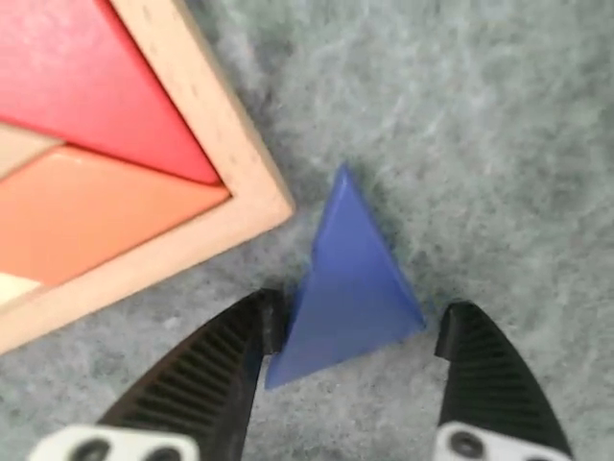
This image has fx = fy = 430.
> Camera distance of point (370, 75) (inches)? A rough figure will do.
4 inches
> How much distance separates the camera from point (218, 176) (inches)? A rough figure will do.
4 inches
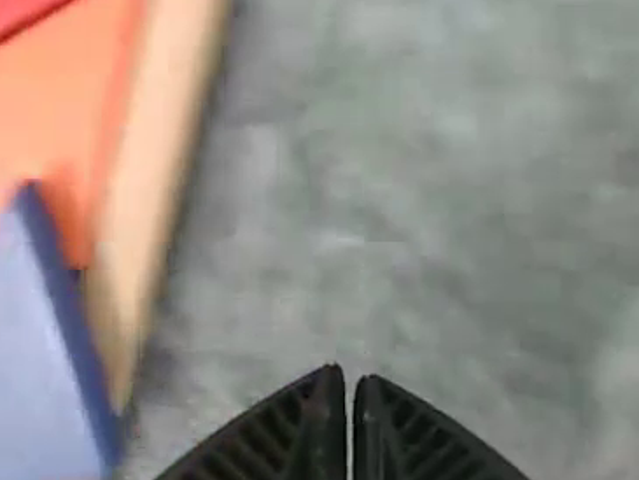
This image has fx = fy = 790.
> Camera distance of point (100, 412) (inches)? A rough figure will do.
5 inches
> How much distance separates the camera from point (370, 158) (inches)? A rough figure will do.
5 inches
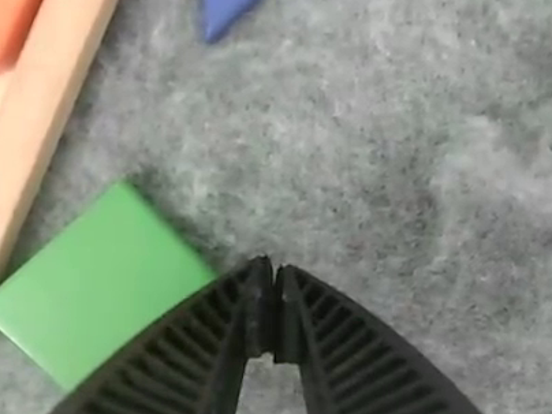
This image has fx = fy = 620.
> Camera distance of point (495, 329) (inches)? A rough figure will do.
5 inches
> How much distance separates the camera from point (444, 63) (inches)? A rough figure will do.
5 inches
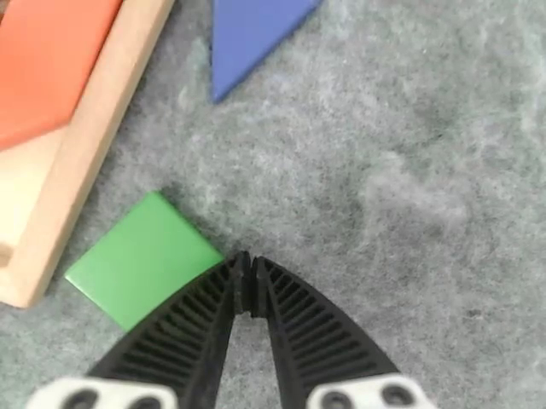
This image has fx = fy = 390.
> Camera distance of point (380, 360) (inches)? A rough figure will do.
3 inches
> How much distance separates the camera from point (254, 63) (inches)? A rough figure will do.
5 inches
